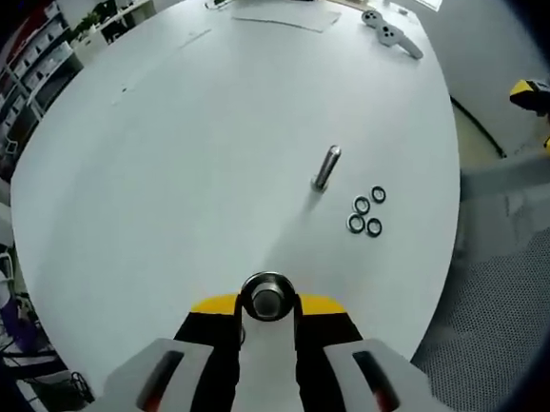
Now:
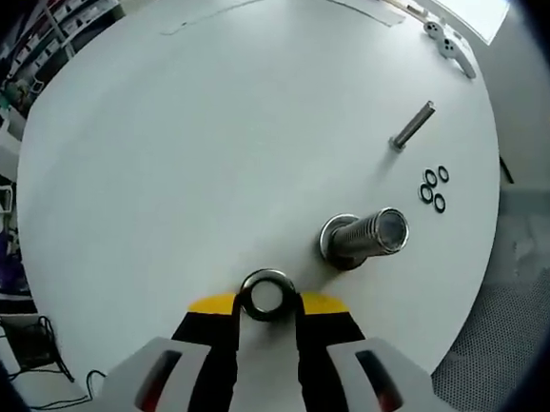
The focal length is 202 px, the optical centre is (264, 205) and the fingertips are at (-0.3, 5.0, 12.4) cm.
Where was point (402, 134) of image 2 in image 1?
[320, 178]
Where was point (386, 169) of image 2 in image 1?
[311, 213]
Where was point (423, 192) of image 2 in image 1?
[353, 223]
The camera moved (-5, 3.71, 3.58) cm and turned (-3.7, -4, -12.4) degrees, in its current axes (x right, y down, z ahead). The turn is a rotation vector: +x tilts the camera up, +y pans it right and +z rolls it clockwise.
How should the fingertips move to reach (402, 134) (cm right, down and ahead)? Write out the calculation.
Match in image 1: (320, 178)
Lens distortion: too large to triangulate
Depth ≈ 13.1 cm
Right of the camera ≈ 11.5 cm
Down from the camera ≈ -5.9 cm
Offset = (right, down, depth) - fingertips = (11.5, -5.9, 13.1) - (-0.3, 5.0, 12.4) = (11.8, -10.9, 0.7) cm
Between the fingers? no
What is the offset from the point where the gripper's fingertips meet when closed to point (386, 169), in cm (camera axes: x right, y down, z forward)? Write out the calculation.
Match in image 1: (311, 213)
Lens distortion: too large to triangulate
Depth ≈ 14.9 cm
Right of the camera ≈ 10.5 cm
Down from the camera ≈ -3.1 cm
Offset = (right, down, depth) - fingertips = (10.5, -3.1, 14.9) - (-0.3, 5.0, 12.4) = (10.8, -8.1, 2.5) cm
Between the fingers? no
